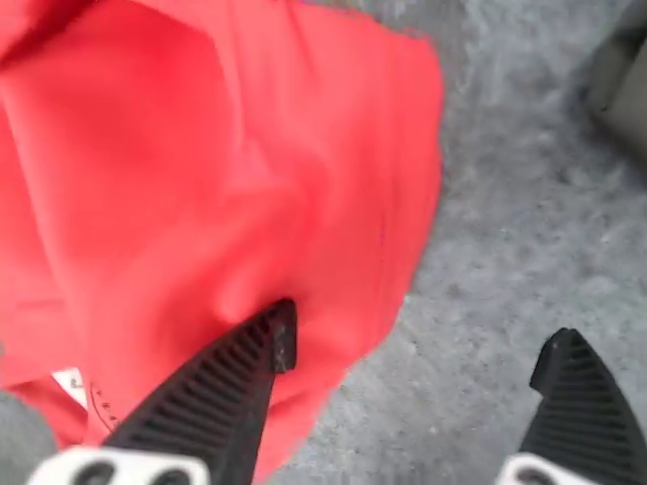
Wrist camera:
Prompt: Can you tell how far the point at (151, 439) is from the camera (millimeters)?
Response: 80 millimeters

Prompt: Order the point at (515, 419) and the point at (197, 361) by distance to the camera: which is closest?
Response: the point at (197, 361)

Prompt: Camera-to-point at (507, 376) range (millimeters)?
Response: 179 millimeters

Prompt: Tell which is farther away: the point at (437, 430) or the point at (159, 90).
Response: the point at (437, 430)

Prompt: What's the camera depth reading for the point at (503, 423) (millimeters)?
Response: 183 millimeters

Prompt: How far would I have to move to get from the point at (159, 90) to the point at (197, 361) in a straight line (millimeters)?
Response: 95 millimeters

